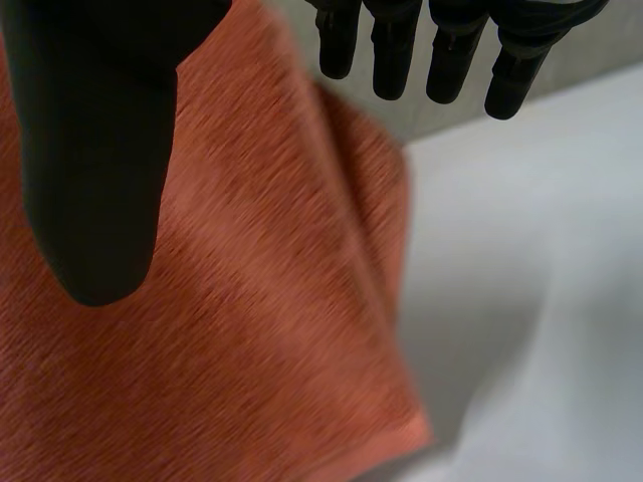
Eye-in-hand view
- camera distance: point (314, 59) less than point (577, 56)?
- nope
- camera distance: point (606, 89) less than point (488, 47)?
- yep
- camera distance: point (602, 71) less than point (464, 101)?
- yep
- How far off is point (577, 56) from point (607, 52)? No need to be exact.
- About 3cm.
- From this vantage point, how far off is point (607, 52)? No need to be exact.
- The camera is 50cm from point (607, 52).
